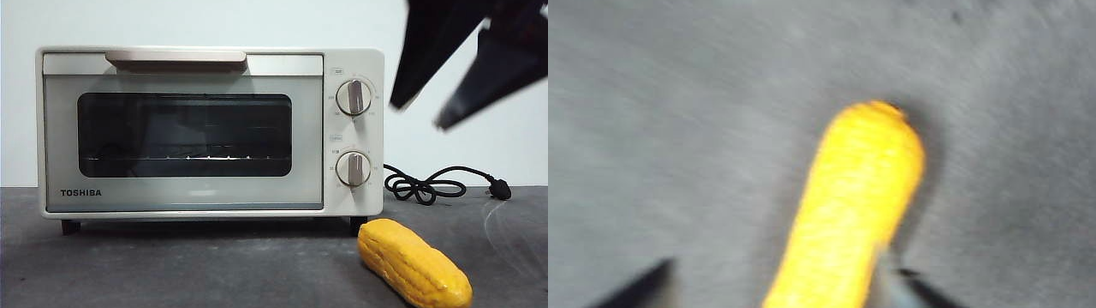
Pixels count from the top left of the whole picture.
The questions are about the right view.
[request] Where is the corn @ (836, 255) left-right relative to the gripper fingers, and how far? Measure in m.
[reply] 0.022 m to the right
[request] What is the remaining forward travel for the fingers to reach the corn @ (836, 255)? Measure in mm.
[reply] about 77 mm
